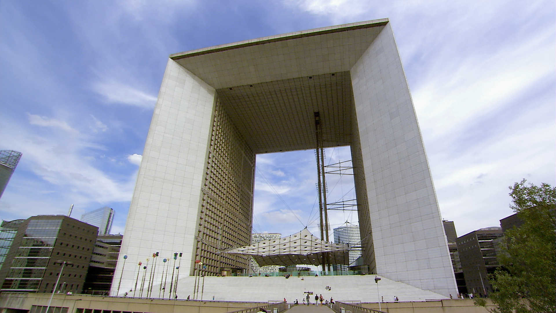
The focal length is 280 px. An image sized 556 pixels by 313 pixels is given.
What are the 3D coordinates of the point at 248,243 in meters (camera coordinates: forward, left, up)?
(70.75, 7.35, -21.84)

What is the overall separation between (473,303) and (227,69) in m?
46.2

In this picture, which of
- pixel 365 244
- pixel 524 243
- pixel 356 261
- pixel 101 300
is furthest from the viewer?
pixel 356 261

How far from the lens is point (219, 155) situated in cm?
5556

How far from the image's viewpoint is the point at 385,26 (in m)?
44.0

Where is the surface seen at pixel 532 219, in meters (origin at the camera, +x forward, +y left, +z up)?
(14.37, -12.94, -3.20)

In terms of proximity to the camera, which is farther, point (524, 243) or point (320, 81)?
point (320, 81)

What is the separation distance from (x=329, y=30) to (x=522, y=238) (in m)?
38.2

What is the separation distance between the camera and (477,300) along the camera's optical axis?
1683 centimetres

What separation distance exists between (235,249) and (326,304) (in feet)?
73.4

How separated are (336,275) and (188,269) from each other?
21519 mm

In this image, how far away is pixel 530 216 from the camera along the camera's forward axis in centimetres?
1445

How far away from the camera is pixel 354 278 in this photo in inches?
1385

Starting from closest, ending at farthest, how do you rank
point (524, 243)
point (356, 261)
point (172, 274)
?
point (524, 243), point (172, 274), point (356, 261)

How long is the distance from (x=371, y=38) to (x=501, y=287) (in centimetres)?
4015

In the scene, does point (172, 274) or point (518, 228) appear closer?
point (518, 228)

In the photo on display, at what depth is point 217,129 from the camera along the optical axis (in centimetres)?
5519

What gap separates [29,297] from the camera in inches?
1425

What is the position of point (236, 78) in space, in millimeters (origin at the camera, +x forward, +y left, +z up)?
(51625, 7531, 14243)

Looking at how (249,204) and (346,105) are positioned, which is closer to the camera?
(346,105)

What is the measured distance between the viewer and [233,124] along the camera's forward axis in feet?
212

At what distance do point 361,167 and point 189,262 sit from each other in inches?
1246

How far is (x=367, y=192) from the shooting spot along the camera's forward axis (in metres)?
41.4
